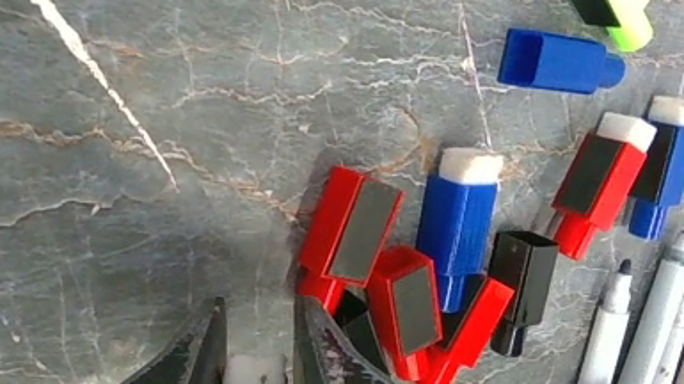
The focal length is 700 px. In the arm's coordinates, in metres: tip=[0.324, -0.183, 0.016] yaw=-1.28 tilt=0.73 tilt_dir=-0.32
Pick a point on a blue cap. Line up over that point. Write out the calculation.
Blue cap: pixel (651, 219)
Spot straight below the gripper: (245, 302)
Error right in the picture ~ 0.126 m
Error up in the picture ~ 0.004 m
Picture right, in the arm's axes = (cos(yaw), sin(yaw)) = (cos(-1.28), sin(-1.28)) = (0.287, -0.958)
Picture up, in the arm's axes = (-sin(yaw), cos(yaw)) = (0.958, 0.287)
Move = error right * picture right + error up * picture up = 0.126 * (0.287, -0.958) + 0.004 * (0.958, 0.287) = (0.040, -0.120) m
New position = tip + move = (0.324, -0.183) + (0.040, -0.120) = (0.364, -0.303) m
Distance to move = sqrt(0.040**2 + (-0.120)**2) = 0.126 m
Lined up before the move (within 0.02 m)? 0.126 >= 0.02, so no
